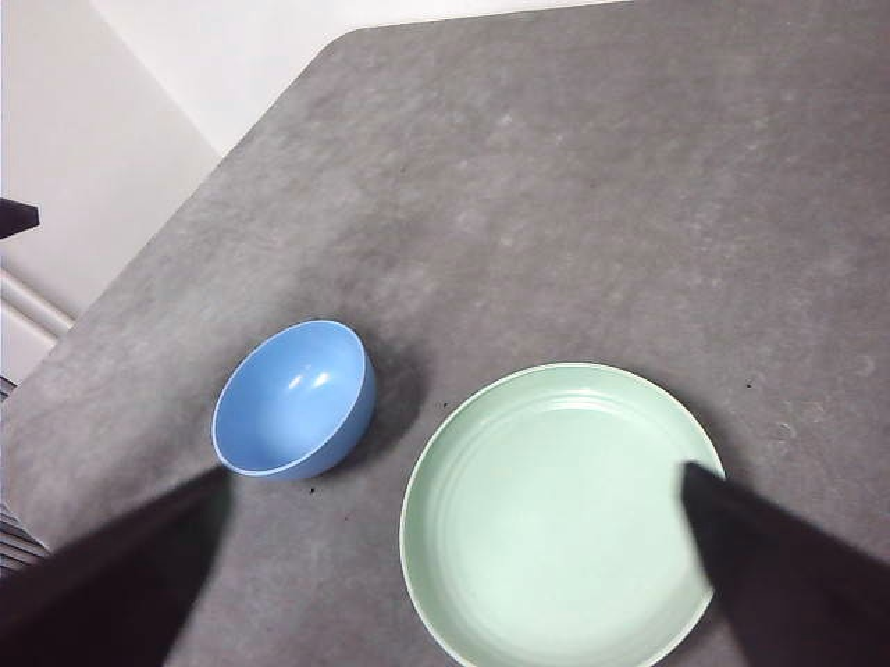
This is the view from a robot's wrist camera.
Q: Depth of the plate from the viewer? Reply in plain English.
A: The camera is separated from the plate by 38.8 centimetres.
Q: Before I do anything, I need to know how wide the bowl is. Reply in plain English.
A: The span of the bowl from edge to edge is 13.2 centimetres.
Q: Give me the range from the camera to the bowl. Reply in plain English.
A: The depth at the bowl is 53.1 centimetres.
